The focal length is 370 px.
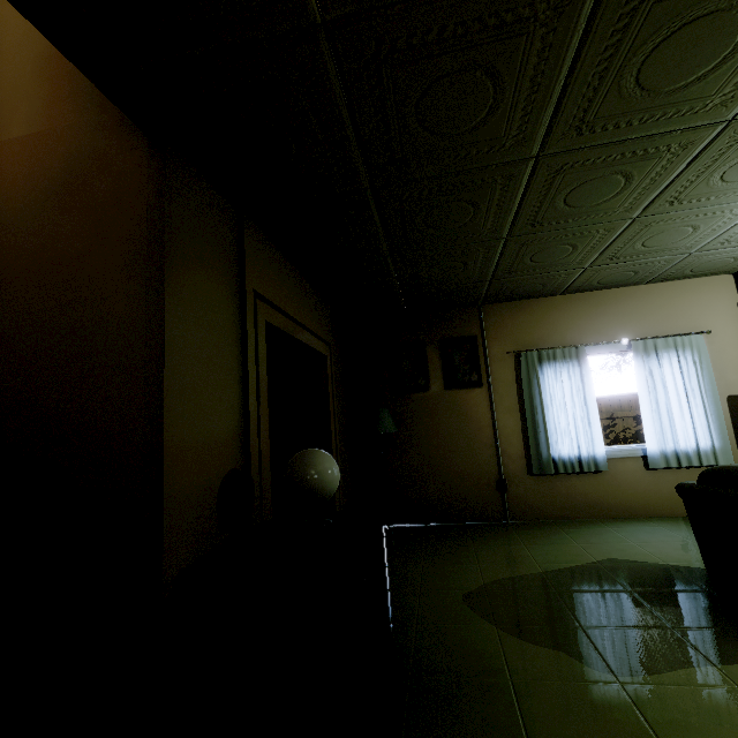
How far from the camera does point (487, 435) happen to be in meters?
4.77

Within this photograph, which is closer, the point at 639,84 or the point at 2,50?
the point at 639,84

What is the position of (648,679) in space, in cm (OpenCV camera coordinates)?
(135, 150, 178)

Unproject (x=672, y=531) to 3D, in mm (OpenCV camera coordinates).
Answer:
(3133, 1670, 3805)

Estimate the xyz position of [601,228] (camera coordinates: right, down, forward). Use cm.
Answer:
(197, -119, 313)

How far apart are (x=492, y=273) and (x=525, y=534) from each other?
2.86m

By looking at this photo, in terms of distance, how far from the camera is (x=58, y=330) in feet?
5.83

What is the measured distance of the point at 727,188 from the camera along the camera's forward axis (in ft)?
8.75

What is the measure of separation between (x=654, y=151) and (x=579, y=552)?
128 inches

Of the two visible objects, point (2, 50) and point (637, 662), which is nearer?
point (637, 662)

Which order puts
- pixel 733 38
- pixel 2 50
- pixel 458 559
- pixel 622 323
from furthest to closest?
pixel 622 323, pixel 458 559, pixel 2 50, pixel 733 38

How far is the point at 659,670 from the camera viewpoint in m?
1.84

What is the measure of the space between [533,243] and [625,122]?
135 centimetres

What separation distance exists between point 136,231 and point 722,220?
14.4ft

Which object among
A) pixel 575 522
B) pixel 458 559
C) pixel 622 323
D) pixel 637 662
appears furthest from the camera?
pixel 622 323

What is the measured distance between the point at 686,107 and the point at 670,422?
12.2 feet

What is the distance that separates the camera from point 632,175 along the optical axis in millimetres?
2436

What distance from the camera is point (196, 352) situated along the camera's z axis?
6.17ft

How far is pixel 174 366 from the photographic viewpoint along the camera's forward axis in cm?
171

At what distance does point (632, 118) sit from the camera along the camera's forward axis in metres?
1.95

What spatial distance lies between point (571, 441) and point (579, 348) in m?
1.16

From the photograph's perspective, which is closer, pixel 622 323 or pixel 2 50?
pixel 2 50

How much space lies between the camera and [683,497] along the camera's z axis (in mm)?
2498
